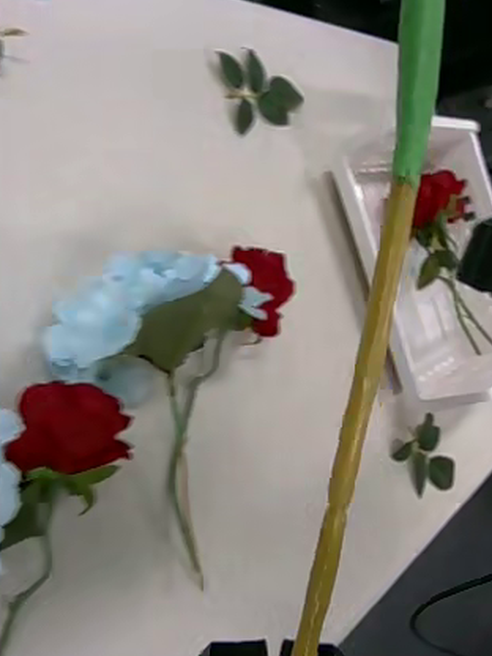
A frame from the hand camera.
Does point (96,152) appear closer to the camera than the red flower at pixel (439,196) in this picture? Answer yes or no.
yes
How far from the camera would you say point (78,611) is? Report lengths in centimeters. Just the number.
44.8
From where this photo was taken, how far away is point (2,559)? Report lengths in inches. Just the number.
16.5
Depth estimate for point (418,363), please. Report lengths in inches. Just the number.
33.8
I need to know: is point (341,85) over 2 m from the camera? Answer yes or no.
no
